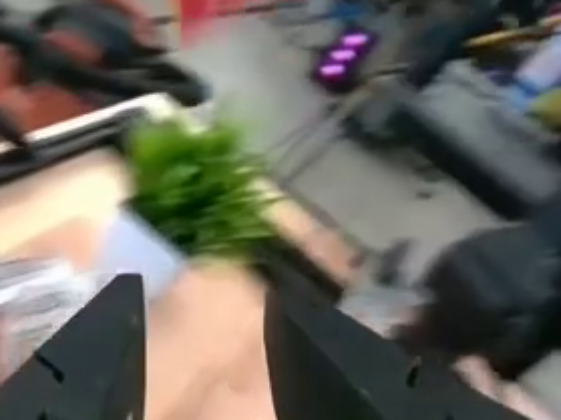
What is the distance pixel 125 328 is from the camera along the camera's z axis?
8.3 cm

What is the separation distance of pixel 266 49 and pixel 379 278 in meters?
3.549

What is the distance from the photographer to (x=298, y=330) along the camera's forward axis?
0.297 ft

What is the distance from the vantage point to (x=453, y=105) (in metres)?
1.009

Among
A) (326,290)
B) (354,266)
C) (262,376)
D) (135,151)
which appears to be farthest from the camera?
(354,266)

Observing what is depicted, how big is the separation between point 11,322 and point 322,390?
10.94 inches

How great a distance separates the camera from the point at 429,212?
3.552 meters

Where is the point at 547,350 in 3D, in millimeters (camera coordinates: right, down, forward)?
(346, 186, 947)

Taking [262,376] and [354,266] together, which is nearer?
[262,376]

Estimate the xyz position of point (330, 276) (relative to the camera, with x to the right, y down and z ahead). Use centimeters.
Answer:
(4.7, 6.7, 68.4)

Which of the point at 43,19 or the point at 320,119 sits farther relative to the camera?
the point at 320,119

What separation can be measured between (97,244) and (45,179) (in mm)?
78

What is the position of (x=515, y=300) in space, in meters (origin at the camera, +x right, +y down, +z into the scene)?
(0.183, 0.072, 0.566)

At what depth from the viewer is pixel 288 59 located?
4222 millimetres

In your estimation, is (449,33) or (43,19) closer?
(449,33)

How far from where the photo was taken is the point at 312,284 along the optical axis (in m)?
0.650

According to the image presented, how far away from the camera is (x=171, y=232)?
0.450m

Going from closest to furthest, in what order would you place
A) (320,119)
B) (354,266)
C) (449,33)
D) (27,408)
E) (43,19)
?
(27,408) → (354,266) → (449,33) → (43,19) → (320,119)

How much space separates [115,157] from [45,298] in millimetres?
318

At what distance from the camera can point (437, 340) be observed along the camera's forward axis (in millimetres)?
612

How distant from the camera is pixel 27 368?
69 mm

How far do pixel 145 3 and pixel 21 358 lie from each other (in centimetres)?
362.0

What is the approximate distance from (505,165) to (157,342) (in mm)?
608
